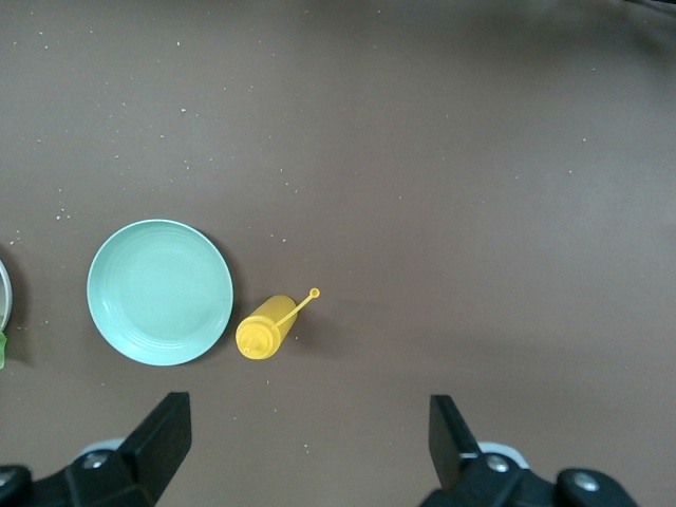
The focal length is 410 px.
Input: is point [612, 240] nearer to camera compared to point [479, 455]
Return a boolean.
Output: False
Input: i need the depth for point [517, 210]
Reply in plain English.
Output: About 0.554 meters from the camera.
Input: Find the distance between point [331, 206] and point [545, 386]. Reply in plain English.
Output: approx 0.392 meters
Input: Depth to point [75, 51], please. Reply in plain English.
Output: Maybe 0.548 meters.
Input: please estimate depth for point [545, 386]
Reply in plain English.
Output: Point [545, 386] sits about 0.570 meters away.
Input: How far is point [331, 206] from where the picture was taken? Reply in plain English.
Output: I'd say 0.558 meters.
